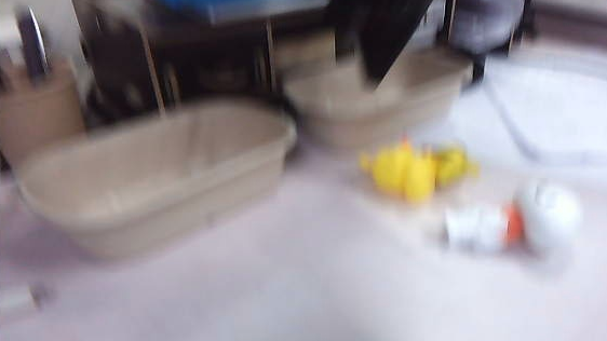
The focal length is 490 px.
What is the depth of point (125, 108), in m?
0.458
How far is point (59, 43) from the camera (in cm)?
53.4
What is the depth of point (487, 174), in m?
0.412
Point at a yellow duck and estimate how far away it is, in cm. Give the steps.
Location: (408, 174)
Opposite edges: (374, 184), (466, 154)
Apparent size = √((466 - 374)² + (184 - 154)²) = 97 px
True size ≈ 7.4 cm
Distance = focal length × true size / apparent size = 490 × 7.4 / 97 = 37.4 cm
